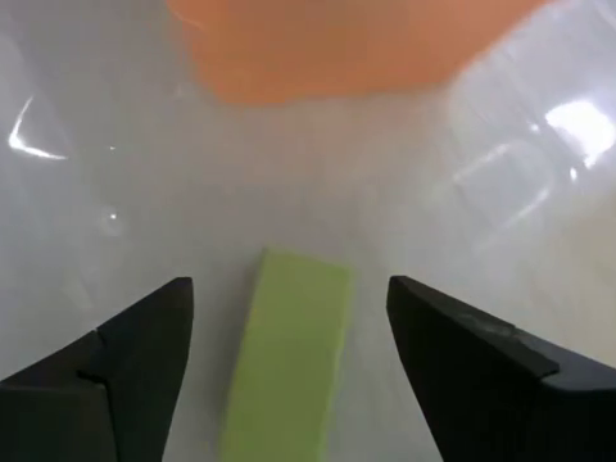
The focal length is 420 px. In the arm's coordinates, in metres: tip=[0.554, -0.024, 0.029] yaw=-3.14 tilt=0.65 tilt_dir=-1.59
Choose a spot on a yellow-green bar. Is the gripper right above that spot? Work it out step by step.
Yellow-green bar: pixel (288, 347)
Spot straight below the gripper: (299, 307)
Offset right in the picture ≈ -0.003 m
Offset up in the picture ≈ -0.011 m
Picture right, in the arm's axes = (cos(yaw), sin(yaw)) = (cos(-3.14), sin(-3.14)) = (-1.000, -0.002)
Picture up, in the arm's axes = (-sin(yaw), cos(yaw)) = (0.002, -1.000)
Move = offset right × picture right + offset up × picture up = -0.003 × (-1.000, -0.002) + (-0.011) × (0.002, -1.000) = (0.003, 0.011) m
Goal = tip + move = (0.554, -0.024) + (0.003, 0.011) = (0.557, -0.013) m
Distance to move = √(0.003² + 0.011²) = 0.011 m
Lined up (within 0.02 m)? 0.011 < 0.02, so yes
